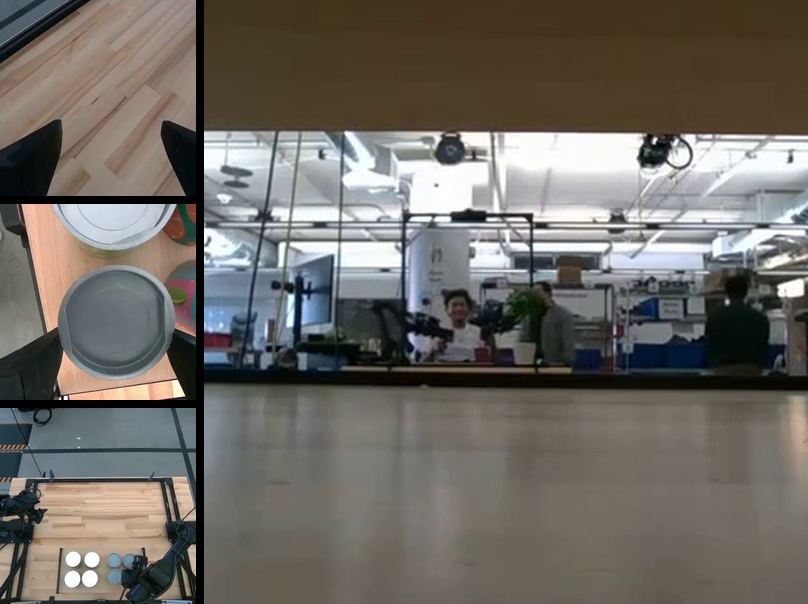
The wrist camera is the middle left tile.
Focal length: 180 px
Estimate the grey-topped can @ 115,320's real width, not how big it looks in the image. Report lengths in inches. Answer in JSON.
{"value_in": 2.5}
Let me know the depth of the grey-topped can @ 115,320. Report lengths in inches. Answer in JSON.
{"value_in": 4.0}
